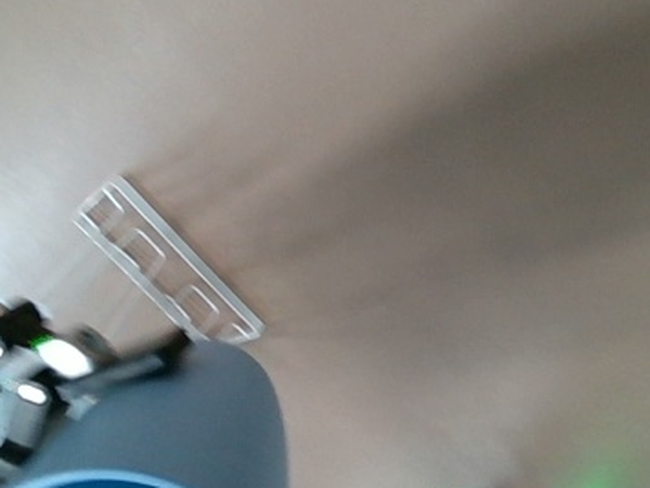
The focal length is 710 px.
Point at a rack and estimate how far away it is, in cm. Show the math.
Location: (163, 258)
Endpoints: (93, 195), (241, 342)
Size in the image = sqrt((241 - 93)^2 + (342 - 195)^2) = 209 px
Physical size ≈ 24.0 cm
Depth = focal length * physical size / size in the image = 710 * 24.0 / 209 = 81.5 cm
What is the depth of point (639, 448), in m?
0.610
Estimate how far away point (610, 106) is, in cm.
40.7
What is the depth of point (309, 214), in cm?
61.9
